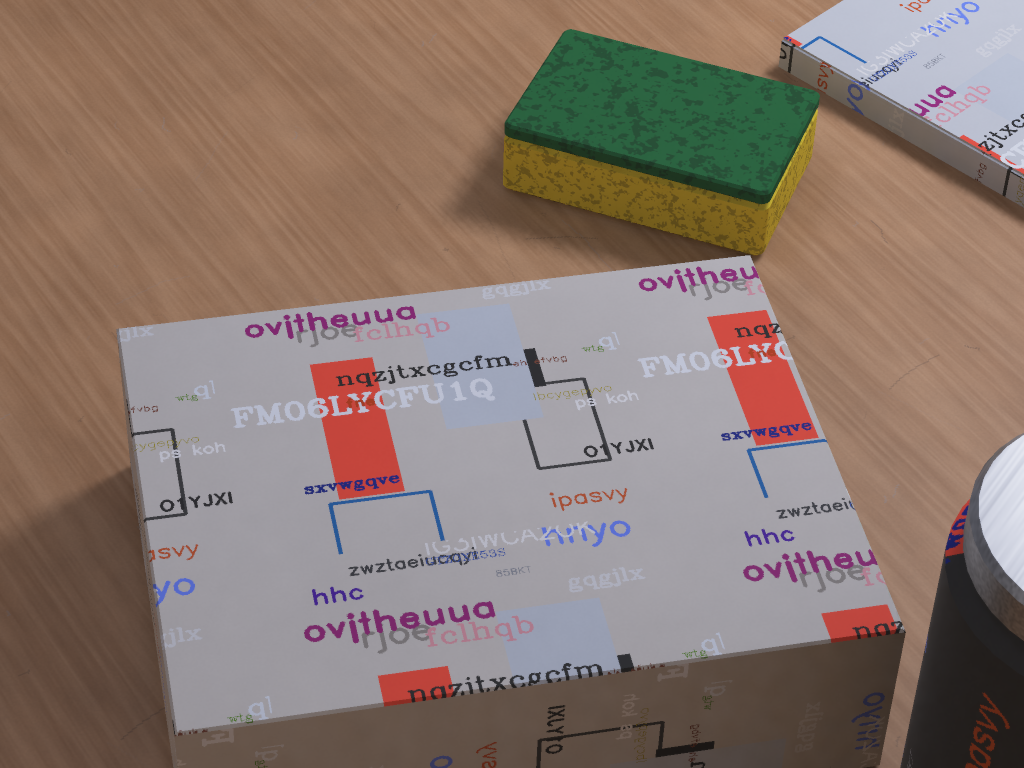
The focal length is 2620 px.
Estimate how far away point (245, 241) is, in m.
0.944
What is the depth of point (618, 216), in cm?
95.5
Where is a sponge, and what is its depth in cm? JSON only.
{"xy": [660, 141], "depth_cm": 94.3}
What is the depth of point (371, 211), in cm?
95.8
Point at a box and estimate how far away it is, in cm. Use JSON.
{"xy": [504, 533], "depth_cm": 75.9}
